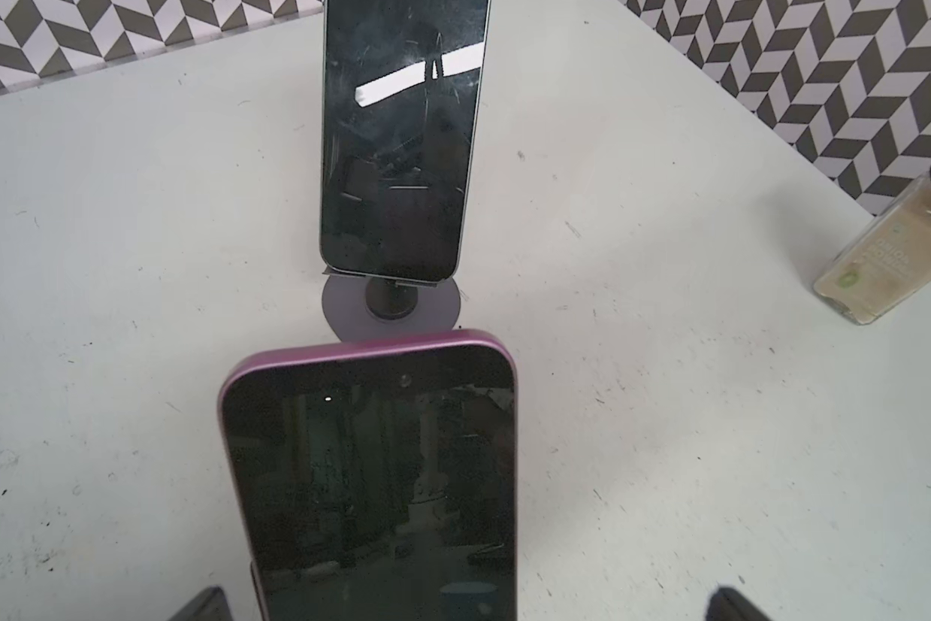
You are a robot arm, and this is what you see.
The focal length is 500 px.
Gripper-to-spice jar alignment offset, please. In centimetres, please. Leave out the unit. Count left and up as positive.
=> (-26.3, 0.3)
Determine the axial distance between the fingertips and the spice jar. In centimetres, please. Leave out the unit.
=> 21.2
